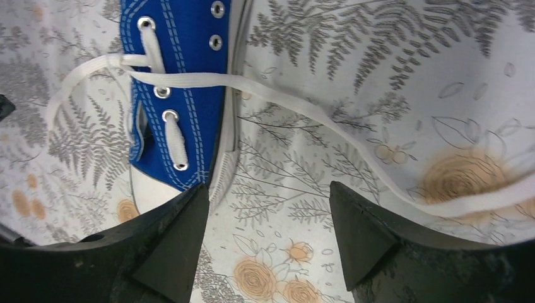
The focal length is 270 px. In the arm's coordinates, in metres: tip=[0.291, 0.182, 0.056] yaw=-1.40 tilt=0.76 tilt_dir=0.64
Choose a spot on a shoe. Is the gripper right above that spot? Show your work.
Shoe: pixel (168, 162)
Spot straight below the gripper: (298, 165)
Gap right in the image ≈ -0.075 m
Gap up in the image ≈ 0.007 m
Image right, in the arm's axes = (cos(yaw), sin(yaw)) = (cos(-1.40), sin(-1.40)) = (0.170, -0.985)
Image up, in the arm's axes = (-sin(yaw), cos(yaw)) = (0.985, 0.170)
Move = gap right × image right + gap up × image up = -0.075 × (0.170, -0.985) + 0.007 × (0.985, 0.170) = (-0.006, 0.075) m
Target = tip + move = (0.291, 0.182) + (-0.006, 0.075) = (0.285, 0.257) m
Length of the move = √((-0.006)² + 0.075²) = 0.075 m
Lined up (within 0.02 m)? 0.075 ≥ 0.02, so no
